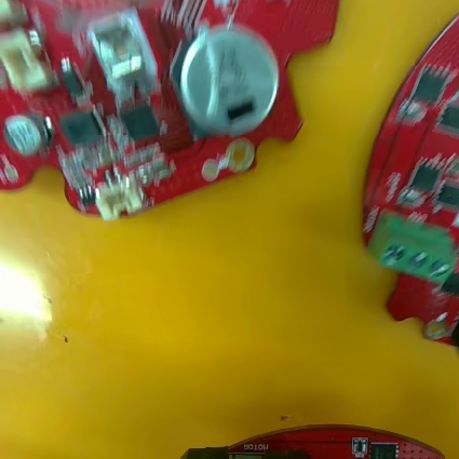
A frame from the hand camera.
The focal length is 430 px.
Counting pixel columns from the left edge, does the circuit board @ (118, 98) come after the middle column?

No.

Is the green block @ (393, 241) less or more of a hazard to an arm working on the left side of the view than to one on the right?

Less.

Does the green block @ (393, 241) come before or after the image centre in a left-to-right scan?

After.

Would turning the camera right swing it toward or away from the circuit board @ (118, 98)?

Away from.

